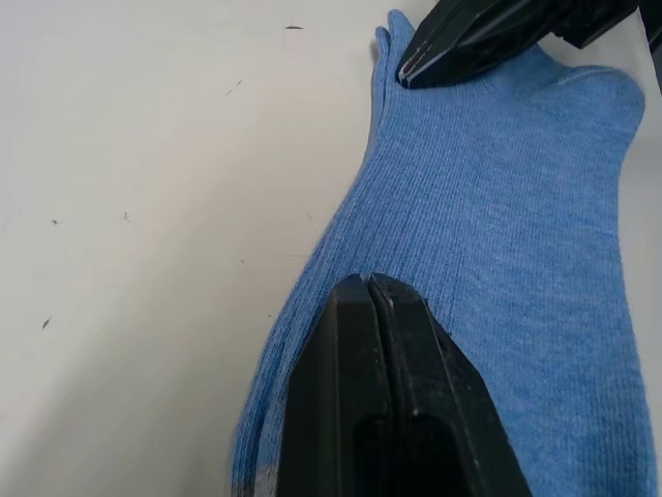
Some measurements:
The point at (523, 359) appears at a camera distance of 9.5 cm.
Between the point at (523, 359) and the point at (131, 259), the distance is 9.7 cm.
A string stretched from the point at (477, 62) to the point at (352, 342) would measure 12.1 cm.
The picture puts the point at (475, 228) at a depth of 11.4 cm.
